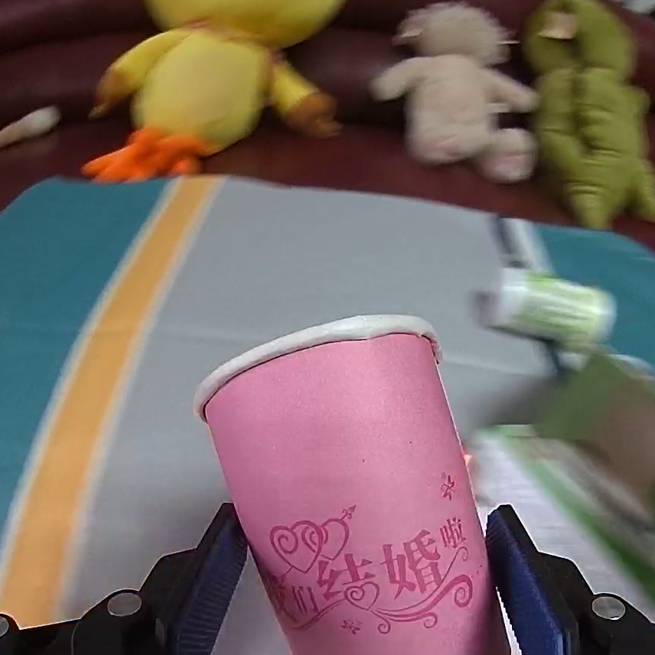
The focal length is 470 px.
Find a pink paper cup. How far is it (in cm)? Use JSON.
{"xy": [355, 506], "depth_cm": 9.5}
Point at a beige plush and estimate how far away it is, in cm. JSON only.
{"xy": [454, 92], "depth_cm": 70.4}
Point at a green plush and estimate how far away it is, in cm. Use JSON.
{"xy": [592, 108], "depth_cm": 66.4}
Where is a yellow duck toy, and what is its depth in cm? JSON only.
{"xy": [225, 47], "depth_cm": 56.8}
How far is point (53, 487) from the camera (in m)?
0.25
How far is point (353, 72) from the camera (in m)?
0.75
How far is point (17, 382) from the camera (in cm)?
28.8
